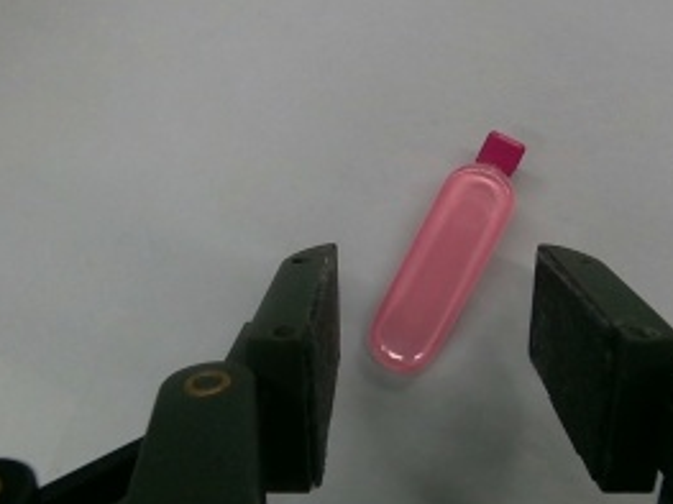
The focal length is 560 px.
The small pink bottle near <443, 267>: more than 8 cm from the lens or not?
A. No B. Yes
B
